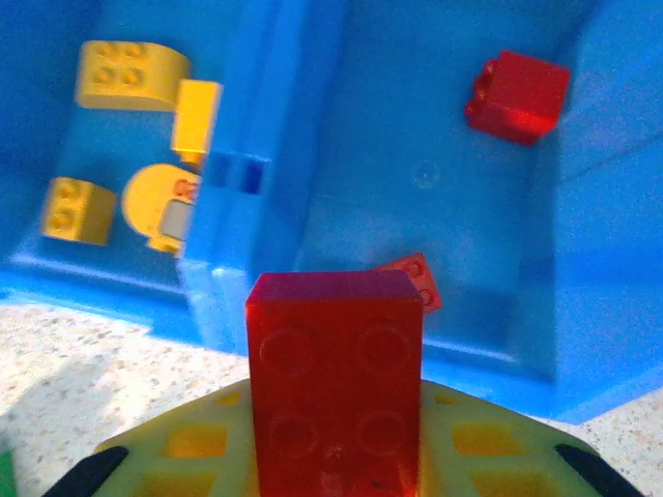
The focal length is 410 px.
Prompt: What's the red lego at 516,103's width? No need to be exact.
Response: 0.05 m.

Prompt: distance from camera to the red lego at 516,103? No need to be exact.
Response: 0.21 m.

